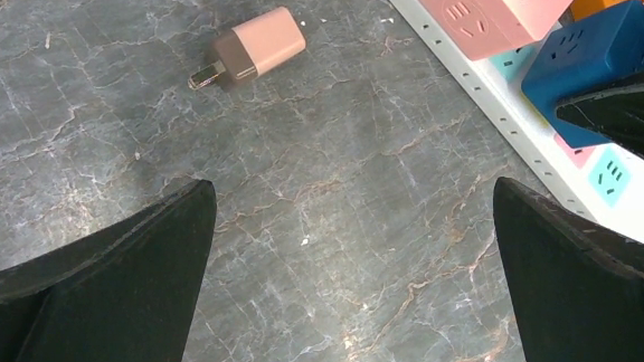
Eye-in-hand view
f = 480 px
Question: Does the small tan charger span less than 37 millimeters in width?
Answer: Yes

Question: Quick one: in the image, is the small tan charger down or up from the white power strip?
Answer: Up

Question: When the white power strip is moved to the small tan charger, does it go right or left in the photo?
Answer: Left

